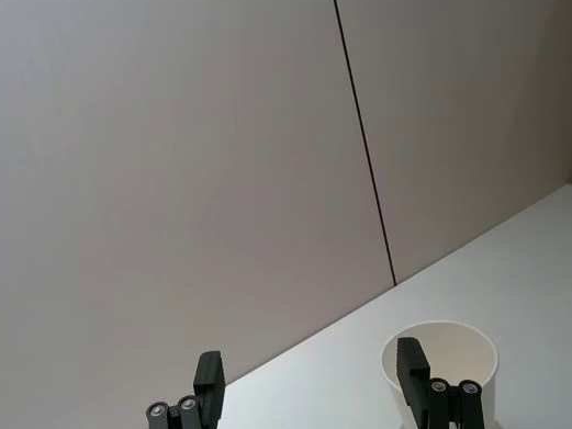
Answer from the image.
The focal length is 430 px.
What's the distance from my viewpoint to pixel 312,290? No need to be exact. -> Looks like 55 cm.
Give me the depth of pixel 23,122. No need to be exact. -> 38 cm or so.
Please report the distance between the lens and pixel 517,15. No need to be exact. -> 63 cm from the camera.
If I'm looking through this camera, how far away is pixel 103,8? No need to be exact. -> Maybe 39 cm.
Camera-to-pixel 254,42 range? No need to be exact. -> Its depth is about 46 cm.
What's the distance from my viewpoint to pixel 540,114? No need to be exact. -> I'd estimate 70 cm.
Tell me how far it is between pixel 103,8 and pixel 312,290. No need to be exact. -> It comes to 38 cm.
